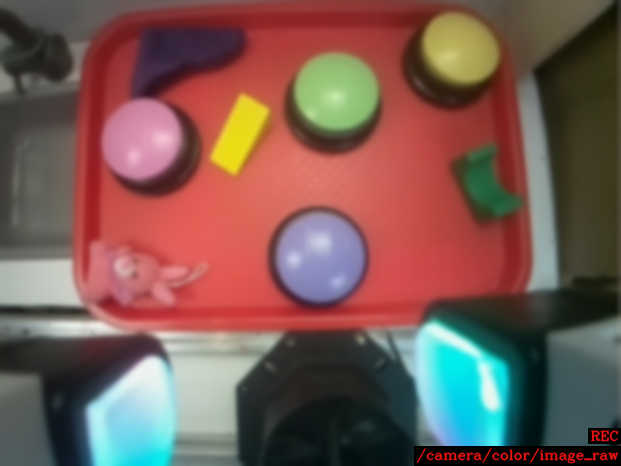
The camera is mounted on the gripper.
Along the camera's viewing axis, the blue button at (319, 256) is 10 inches out.
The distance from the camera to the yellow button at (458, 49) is 10 inches.
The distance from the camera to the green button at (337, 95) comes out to 10 inches.
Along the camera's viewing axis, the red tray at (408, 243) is 11 inches out.
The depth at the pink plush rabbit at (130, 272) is 10 inches.
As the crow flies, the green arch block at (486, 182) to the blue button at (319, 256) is 6 inches.
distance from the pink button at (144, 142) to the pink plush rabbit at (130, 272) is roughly 4 inches
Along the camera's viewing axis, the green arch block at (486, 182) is 11 inches out.
